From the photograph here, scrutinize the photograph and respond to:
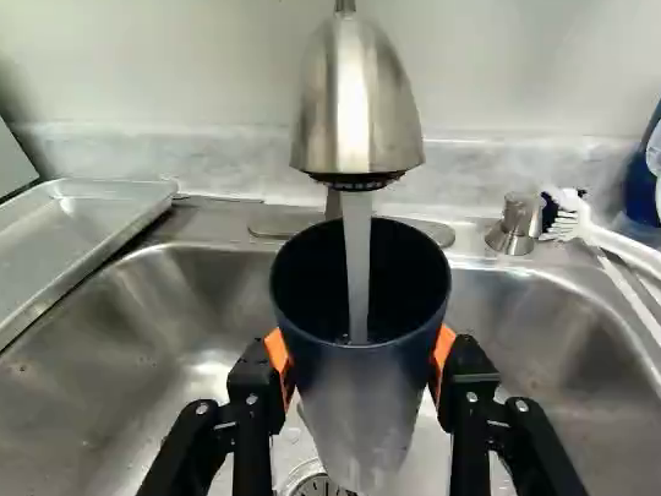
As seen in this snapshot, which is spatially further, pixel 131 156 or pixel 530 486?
pixel 131 156

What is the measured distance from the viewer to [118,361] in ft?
1.157

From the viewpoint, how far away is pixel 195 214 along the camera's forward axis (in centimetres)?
43.4

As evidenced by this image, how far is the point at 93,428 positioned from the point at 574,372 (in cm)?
52.5

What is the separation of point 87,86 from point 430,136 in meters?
0.481

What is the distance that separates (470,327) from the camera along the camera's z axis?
0.341 metres

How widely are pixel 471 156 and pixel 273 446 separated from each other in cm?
45.5

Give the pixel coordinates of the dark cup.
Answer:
(353, 388)

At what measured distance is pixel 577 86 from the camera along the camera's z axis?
319 mm

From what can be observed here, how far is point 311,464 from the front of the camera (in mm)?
347

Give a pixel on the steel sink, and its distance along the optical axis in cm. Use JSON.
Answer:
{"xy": [66, 381], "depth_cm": 30.0}

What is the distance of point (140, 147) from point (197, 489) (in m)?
0.485

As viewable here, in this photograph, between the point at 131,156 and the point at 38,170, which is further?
the point at 38,170

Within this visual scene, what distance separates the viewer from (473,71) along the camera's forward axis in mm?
338

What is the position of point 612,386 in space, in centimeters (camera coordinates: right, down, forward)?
(25.7, 12.6, 22.8)

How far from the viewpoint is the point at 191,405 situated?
0.400ft

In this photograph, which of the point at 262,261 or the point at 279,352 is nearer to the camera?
the point at 279,352

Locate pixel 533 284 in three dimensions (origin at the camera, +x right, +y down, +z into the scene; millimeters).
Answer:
(220, 40, 293)

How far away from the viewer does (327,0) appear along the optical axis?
13.12 inches
